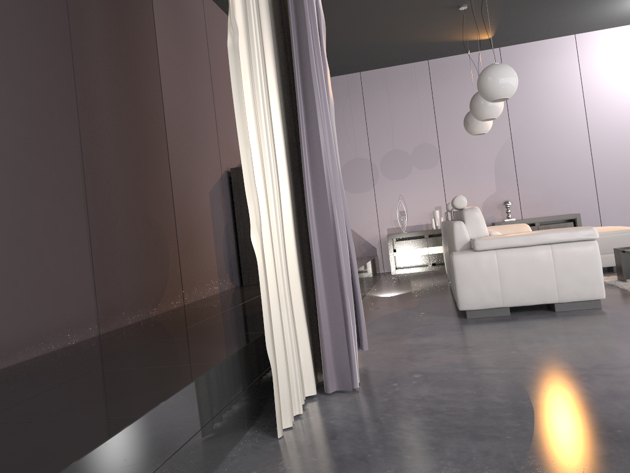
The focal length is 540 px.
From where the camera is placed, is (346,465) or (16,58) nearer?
(346,465)

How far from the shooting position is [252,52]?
2.16 m

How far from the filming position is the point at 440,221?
24.9 ft

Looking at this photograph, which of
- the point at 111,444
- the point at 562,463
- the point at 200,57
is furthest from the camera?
the point at 200,57

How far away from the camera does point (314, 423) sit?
2.02 m

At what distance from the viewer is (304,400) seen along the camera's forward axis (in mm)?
2319

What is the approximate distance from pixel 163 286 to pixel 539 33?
6.16m

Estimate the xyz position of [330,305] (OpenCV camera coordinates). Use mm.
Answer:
(68, 414, 2348)

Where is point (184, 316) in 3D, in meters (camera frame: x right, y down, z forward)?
(-0.77, 0.63, 3.20)

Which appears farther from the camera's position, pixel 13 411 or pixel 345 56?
pixel 345 56

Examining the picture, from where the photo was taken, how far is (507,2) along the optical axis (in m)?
6.06

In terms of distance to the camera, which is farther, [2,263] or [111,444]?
[2,263]

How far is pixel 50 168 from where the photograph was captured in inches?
104

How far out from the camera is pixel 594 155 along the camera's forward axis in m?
7.44

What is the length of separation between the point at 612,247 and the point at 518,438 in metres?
4.13

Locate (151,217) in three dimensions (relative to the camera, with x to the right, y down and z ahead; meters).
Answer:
(-1.06, 0.05, 3.53)

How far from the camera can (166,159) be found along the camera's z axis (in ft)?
12.6

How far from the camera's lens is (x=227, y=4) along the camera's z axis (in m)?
5.30

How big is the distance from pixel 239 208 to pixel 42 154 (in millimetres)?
2446

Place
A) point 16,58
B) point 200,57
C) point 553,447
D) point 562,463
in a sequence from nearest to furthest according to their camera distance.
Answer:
1. point 562,463
2. point 553,447
3. point 16,58
4. point 200,57

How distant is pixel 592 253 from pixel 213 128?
3140 mm

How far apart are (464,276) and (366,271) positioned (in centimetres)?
234

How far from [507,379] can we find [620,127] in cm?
636
